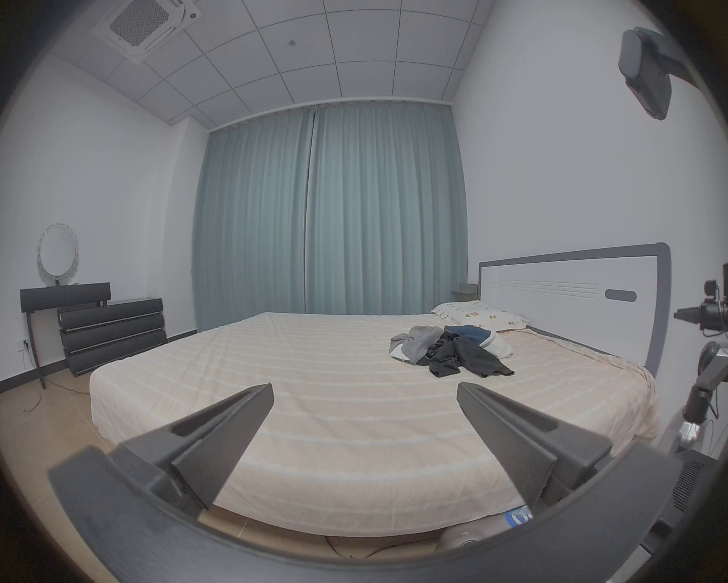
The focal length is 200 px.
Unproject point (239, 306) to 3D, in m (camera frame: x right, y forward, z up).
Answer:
(-1.440, 2.059, -0.180)

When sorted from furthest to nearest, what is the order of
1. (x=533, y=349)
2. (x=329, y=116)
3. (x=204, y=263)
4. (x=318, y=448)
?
1. (x=204, y=263)
2. (x=329, y=116)
3. (x=533, y=349)
4. (x=318, y=448)

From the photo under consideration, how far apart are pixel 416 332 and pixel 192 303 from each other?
2825 millimetres

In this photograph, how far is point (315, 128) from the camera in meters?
1.877

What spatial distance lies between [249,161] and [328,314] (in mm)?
2100

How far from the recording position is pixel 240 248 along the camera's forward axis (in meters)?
2.010

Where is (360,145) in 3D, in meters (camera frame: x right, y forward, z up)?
(-0.026, 1.877, 1.606)

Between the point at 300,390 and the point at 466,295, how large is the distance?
173.0cm

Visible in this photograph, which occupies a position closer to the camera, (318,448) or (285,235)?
(318,448)

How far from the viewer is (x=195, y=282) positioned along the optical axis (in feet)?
6.831

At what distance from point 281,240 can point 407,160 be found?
161.1 centimetres

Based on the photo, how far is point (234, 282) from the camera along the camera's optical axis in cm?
204.3

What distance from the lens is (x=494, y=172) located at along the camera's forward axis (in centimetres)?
127.2

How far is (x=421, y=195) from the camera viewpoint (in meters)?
1.897

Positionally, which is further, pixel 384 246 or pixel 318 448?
pixel 384 246

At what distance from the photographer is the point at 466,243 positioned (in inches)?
75.43

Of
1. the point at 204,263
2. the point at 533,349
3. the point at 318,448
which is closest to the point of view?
the point at 318,448

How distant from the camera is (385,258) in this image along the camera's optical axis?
6.398 feet

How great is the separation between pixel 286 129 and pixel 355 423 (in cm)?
286.8

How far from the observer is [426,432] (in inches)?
13.78

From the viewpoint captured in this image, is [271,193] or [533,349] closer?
[533,349]

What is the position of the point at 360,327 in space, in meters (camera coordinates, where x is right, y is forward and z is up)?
(-0.015, 1.247, -0.235)

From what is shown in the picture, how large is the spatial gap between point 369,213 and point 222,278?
1857 millimetres
